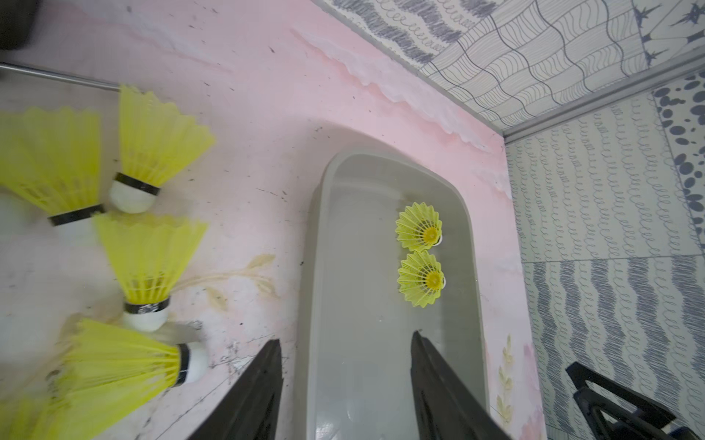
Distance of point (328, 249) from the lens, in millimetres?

281 millimetres

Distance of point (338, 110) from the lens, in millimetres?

332 millimetres

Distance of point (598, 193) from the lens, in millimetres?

557 millimetres

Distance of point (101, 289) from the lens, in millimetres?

172 millimetres

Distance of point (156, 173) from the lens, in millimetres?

181 millimetres

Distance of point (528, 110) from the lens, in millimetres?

626 millimetres

